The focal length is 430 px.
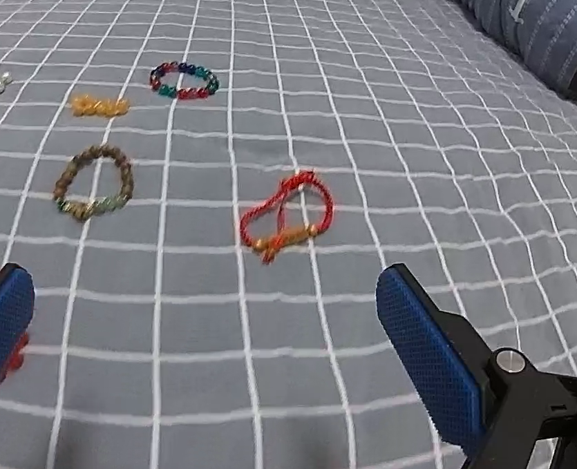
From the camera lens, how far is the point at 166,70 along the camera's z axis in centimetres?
38.5

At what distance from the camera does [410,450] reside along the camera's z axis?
20.9 cm

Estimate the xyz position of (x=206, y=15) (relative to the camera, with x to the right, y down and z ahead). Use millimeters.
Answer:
(-101, -286, 498)

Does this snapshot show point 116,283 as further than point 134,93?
No

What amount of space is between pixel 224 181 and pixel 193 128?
0.063 metres

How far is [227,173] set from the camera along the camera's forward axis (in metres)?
0.308

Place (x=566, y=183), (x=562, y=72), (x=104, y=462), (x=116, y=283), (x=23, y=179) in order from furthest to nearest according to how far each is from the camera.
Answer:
(x=562, y=72) → (x=566, y=183) → (x=23, y=179) → (x=116, y=283) → (x=104, y=462)

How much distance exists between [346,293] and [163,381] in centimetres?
12.4

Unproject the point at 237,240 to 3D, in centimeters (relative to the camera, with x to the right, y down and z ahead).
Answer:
(-3.3, 0.4, 27.5)

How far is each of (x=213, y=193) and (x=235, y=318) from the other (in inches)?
3.79

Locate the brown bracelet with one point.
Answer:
(93, 182)

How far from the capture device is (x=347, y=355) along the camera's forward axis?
242mm

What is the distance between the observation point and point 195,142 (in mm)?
321

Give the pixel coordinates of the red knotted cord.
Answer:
(284, 217)

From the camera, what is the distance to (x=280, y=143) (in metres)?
0.343

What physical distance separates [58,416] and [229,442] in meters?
0.086

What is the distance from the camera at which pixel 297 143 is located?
13.67 inches

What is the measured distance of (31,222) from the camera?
9.56 inches
